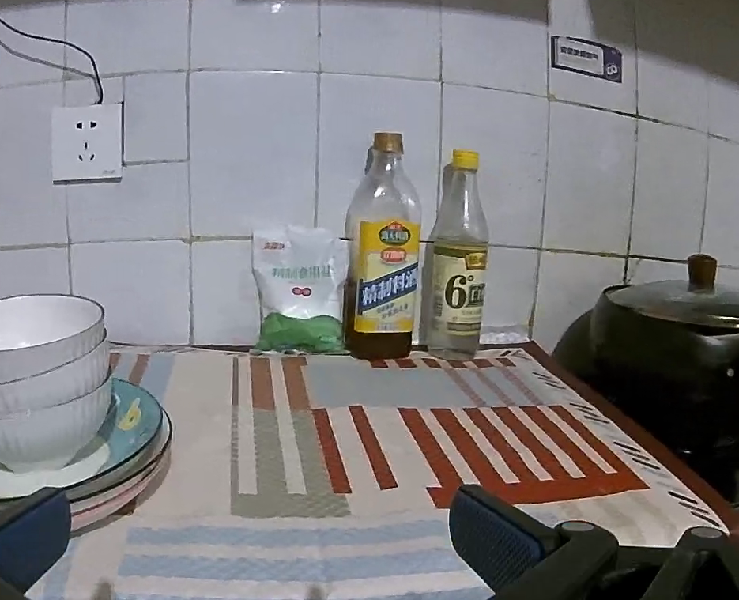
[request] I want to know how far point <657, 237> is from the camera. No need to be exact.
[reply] 32 inches.
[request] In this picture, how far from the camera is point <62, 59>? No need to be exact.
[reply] 23 inches.
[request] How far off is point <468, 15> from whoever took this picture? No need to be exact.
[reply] 27 inches.
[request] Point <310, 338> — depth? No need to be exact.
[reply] 27 inches.
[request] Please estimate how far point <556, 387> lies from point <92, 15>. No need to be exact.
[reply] 27 inches.
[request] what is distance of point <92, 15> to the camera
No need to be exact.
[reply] 23 inches.
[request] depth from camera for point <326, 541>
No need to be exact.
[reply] 14 inches.
